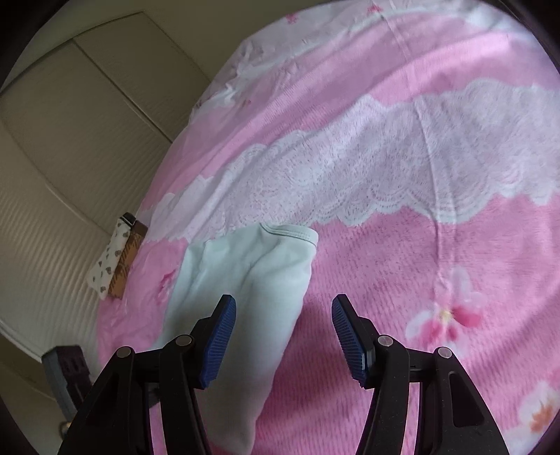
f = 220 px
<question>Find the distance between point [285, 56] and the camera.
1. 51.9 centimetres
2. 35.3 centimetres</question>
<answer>2.</answer>
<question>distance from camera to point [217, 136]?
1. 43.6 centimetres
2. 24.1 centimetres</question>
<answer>1.</answer>
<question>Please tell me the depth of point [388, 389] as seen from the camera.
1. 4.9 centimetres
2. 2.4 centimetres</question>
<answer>1.</answer>
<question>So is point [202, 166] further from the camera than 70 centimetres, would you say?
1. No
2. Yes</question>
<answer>1.</answer>
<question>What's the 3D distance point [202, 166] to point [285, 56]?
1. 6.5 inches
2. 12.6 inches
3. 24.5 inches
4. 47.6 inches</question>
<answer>2.</answer>
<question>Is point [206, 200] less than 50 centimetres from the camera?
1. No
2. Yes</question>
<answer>2.</answer>
